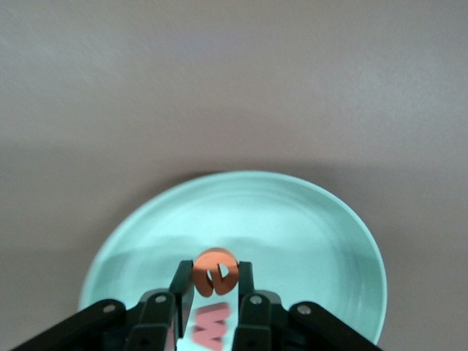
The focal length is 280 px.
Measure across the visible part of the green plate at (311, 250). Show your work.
Physical size ≈ 17.5 cm
Edge pixels: (113, 233), (383, 264)
Size in the image = √((383 − 113)² + (264 − 233)²) = 272 px
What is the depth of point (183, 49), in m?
0.173
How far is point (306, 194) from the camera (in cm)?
18.5
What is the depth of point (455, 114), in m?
0.207
